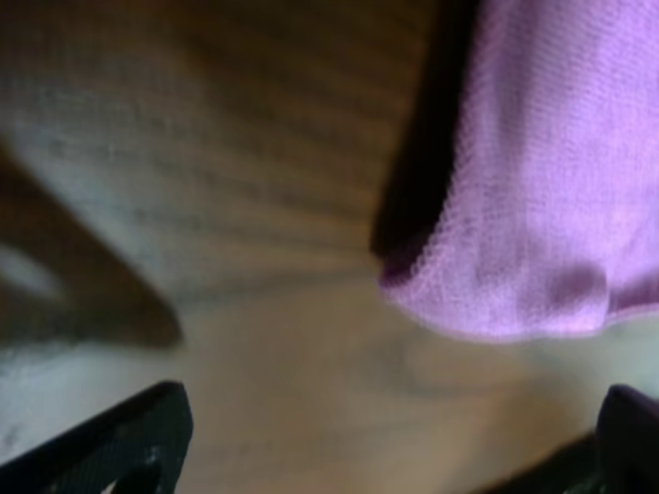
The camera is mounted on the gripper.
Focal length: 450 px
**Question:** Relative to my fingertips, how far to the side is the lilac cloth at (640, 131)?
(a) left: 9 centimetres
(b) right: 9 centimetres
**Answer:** (b) right: 9 centimetres

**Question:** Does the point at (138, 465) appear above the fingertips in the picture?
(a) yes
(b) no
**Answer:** (b) no

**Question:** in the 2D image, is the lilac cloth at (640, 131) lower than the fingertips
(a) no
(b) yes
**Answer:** (a) no

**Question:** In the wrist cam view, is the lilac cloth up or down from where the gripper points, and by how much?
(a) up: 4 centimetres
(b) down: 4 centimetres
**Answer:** (a) up: 4 centimetres

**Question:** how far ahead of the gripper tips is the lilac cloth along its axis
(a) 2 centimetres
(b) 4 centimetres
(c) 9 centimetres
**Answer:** (c) 9 centimetres

